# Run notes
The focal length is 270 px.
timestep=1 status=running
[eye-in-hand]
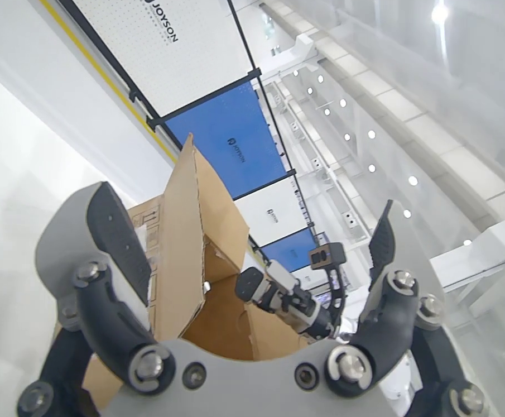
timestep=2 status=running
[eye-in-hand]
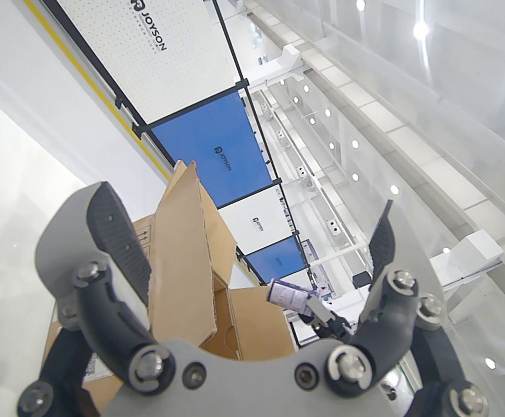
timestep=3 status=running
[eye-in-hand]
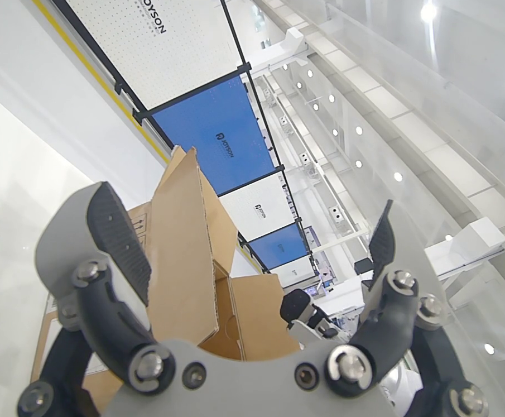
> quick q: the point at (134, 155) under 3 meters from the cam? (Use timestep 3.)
yes
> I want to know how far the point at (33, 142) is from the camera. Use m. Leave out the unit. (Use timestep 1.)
0.40
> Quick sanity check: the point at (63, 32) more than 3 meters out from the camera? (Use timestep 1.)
no
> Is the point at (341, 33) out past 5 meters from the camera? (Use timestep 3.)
yes
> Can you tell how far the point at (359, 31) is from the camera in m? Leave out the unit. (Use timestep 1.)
8.60
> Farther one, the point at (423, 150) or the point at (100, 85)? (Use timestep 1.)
point at (423, 150)
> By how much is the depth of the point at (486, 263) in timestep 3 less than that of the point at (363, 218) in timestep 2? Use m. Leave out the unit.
3.92
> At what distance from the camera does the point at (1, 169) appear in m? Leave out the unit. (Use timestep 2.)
0.36
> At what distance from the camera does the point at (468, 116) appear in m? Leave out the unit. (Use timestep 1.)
6.73
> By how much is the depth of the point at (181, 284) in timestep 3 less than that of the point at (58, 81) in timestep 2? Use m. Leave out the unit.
1.37
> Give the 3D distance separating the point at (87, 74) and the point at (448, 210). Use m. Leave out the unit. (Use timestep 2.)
8.54
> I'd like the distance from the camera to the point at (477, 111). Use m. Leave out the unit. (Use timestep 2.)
6.28
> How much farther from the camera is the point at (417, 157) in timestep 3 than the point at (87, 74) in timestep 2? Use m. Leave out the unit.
4.05
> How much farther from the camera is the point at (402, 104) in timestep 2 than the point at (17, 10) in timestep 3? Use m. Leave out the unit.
6.71
